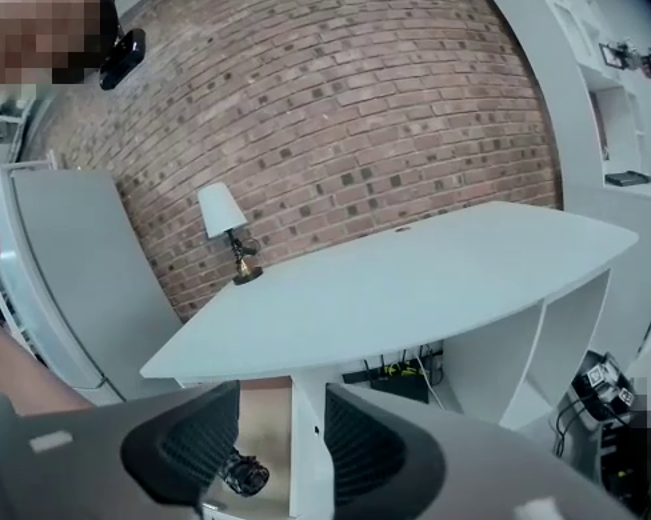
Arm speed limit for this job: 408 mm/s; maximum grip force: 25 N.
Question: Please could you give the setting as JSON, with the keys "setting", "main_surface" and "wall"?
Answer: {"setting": "indoor room", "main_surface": "white desk", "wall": "brick"}

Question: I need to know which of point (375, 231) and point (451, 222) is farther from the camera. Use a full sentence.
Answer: Seen from the camera, of point (375, 231) and point (451, 222) the further one is point (375, 231).

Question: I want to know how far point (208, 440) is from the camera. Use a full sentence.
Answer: The depth of point (208, 440) is 5.3 cm.

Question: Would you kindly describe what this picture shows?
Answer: A wide-angle view from above a dark two-fingered gripper shows a white desk with a lamp on it, in front of a brick wall, with a pale cabinet-like unit to the left and white shelving to the right.

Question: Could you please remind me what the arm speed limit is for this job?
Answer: 408 mm/s

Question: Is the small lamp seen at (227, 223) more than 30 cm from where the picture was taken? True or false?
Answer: True.

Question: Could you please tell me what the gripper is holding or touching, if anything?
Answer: Nothing; it appears empty

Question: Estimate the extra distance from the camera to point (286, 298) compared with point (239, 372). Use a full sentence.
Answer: In this image, point (286, 298) is behind point (239, 372) by roughly 21.7 cm.

